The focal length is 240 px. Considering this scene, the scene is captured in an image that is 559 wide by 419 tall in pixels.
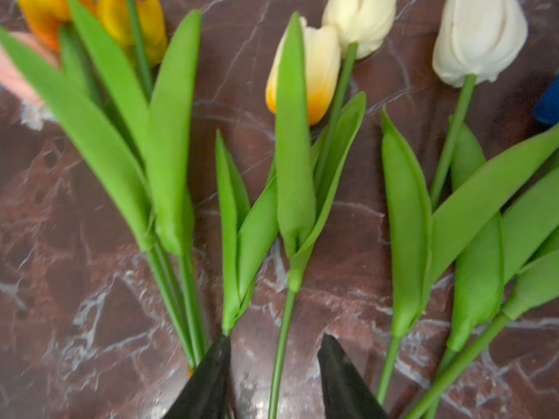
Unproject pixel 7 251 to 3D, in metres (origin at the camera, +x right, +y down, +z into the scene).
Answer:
(-0.193, 0.028, 0.160)

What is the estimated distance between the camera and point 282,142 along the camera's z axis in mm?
110

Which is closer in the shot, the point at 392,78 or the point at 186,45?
the point at 186,45

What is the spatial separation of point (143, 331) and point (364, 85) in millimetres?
200

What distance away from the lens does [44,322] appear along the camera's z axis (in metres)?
0.156

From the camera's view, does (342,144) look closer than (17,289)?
Yes

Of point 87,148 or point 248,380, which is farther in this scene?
point 248,380

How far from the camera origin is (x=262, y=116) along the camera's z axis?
0.481 ft

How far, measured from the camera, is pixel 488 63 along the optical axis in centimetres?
11.4

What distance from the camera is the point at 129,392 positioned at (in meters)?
0.149

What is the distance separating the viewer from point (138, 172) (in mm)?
117

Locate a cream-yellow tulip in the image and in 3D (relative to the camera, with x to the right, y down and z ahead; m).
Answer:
[325,73], at (0.022, -0.062, 0.116)

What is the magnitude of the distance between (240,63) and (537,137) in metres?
0.158

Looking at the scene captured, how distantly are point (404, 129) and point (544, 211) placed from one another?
0.073 metres

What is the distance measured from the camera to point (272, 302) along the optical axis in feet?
0.468

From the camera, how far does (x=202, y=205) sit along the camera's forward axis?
0.148 metres

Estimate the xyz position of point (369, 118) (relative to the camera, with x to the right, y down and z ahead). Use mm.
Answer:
(53, -50, 141)

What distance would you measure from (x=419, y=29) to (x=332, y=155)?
0.089 m
